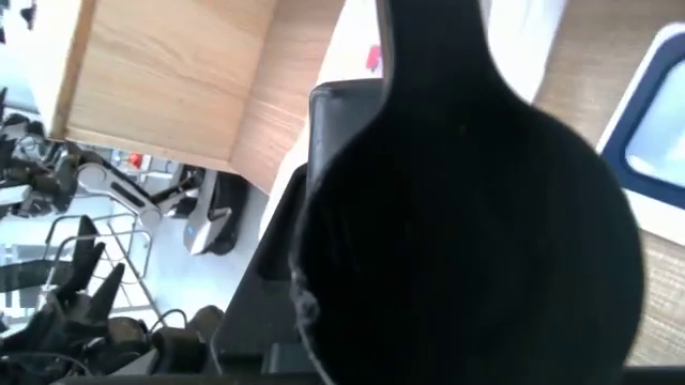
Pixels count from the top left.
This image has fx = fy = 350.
Quick one: depth of the point at (109, 109) (m)? Roughly is fine. Answer in a sentence. Seen from the camera, the point at (109, 109) lies at a depth of 0.51 m.
So how far is the point at (239, 219) from the point at (109, 109) (m)? Roughly is fine. Answer in a sentence. The distance separating the point at (239, 219) and the point at (109, 109) is roughly 1.37 m.
Estimate how far from the lens the point at (654, 240) is. (in m) Roughly is fine. Answer in a sentence. The image puts the point at (654, 240) at a depth of 0.25 m.
Give me the direct distance from the point at (654, 240) to the point at (630, 89). (in m) Roughly is fine. Answer in a sentence. The Euclidean distance from the point at (654, 240) to the point at (630, 89) measures 0.12 m.
Is the point at (682, 278) or is the point at (239, 219) the farther one from the camera? Answer in a sentence. Comparing how far the point at (682, 278) and the point at (239, 219) are from the camera, the farther is the point at (239, 219).
Which has the larger distance to the camera, the point at (630, 89) or the point at (276, 28)? Answer in a sentence. Comparing how far the point at (630, 89) and the point at (276, 28) are from the camera, the farther is the point at (276, 28).
Distance, the point at (276, 28) to the point at (682, 278) (m)? Roughly is fine. Answer in a sentence. distance from the point at (276, 28) to the point at (682, 278) is roughly 0.63 m
Please tell me the depth of the point at (73, 358) as seen from the camera. (in m) Roughly is fine. Answer in a sentence. The camera sees the point at (73, 358) at a depth of 0.43 m.
